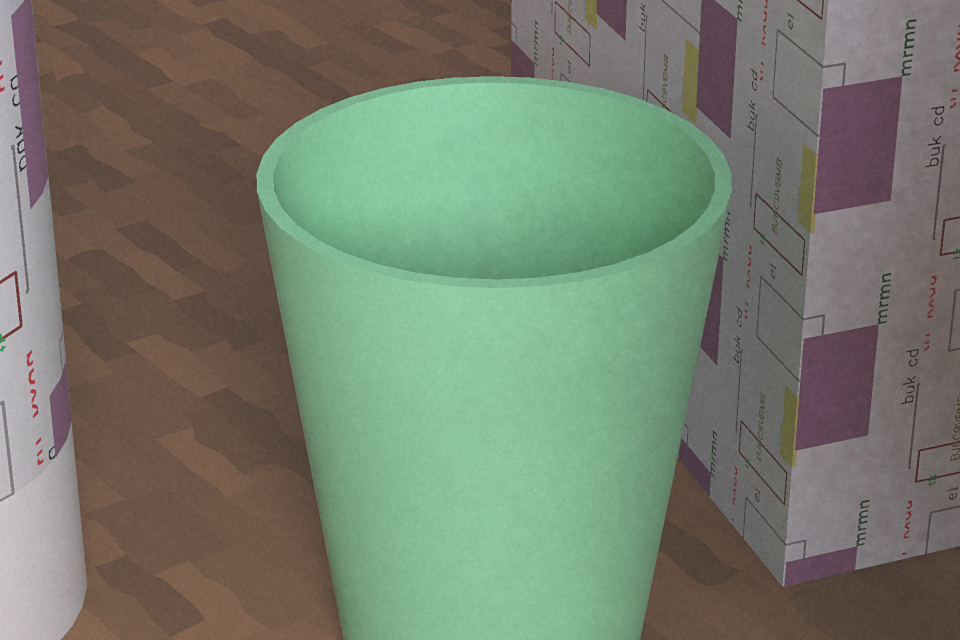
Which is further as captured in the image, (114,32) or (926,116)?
(114,32)

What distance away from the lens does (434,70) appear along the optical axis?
0.724m

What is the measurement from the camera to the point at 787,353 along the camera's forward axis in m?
0.474

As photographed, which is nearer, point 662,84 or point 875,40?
point 875,40

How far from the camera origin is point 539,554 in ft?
1.432

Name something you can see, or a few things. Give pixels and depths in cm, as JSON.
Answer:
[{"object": "cup", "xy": [493, 388], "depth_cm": 41.2}]

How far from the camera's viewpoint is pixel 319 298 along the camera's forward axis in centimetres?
41.7

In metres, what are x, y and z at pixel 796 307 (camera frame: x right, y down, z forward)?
(0.061, -0.002, 0.467)

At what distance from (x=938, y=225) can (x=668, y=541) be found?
93 millimetres

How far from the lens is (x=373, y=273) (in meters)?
0.404

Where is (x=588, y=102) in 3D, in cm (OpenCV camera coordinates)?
(2.1, -4.2, 46.8)

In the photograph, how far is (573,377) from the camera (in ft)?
1.357

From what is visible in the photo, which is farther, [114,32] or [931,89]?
[114,32]

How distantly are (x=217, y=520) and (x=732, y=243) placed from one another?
12.5 cm

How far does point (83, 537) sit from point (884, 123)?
19.0cm

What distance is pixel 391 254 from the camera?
0.478 meters

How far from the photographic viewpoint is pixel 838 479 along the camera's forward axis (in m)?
0.488

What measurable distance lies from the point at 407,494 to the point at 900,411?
0.112 m
